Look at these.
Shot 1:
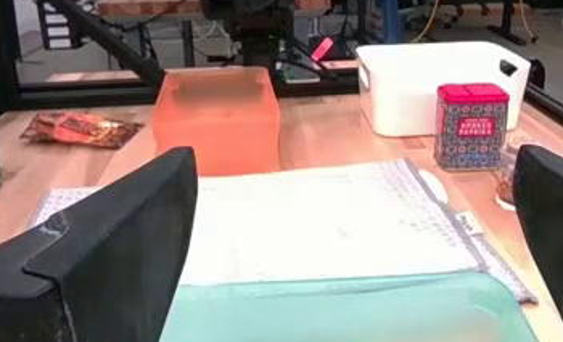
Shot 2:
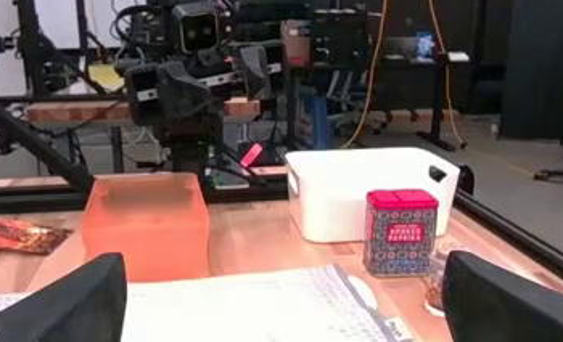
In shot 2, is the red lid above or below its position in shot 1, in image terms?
below
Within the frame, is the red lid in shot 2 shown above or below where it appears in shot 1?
below
